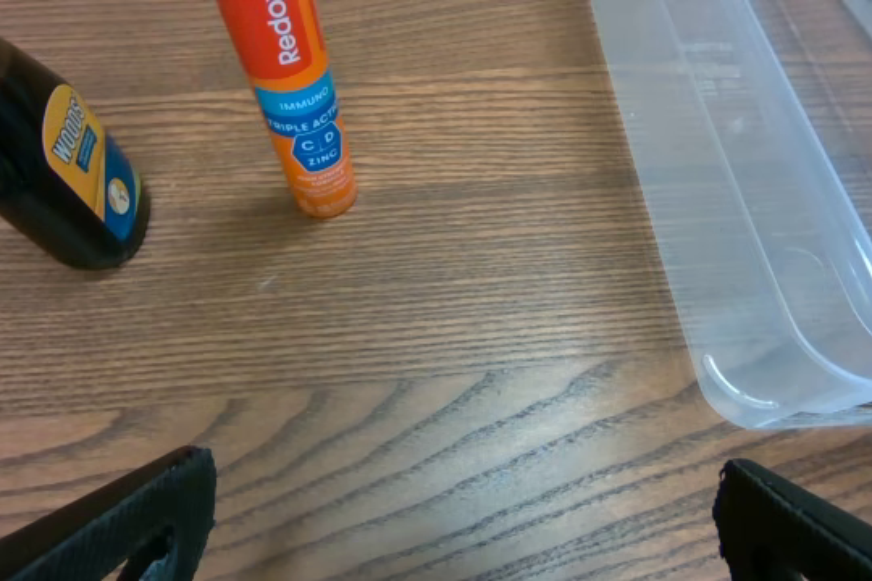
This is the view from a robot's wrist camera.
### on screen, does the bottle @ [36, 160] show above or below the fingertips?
Above.

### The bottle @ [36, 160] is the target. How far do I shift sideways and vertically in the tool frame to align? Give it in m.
0.135 m left; 0.037 m up.

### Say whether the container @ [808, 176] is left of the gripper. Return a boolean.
False

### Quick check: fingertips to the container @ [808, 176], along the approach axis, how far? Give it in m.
Approx. 0.069 m.

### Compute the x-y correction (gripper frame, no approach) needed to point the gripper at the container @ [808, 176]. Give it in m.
0.093 m right; 0.039 m up.

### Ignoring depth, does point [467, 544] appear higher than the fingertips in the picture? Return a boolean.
False.

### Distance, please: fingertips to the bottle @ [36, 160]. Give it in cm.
Approx. 16.9 cm.

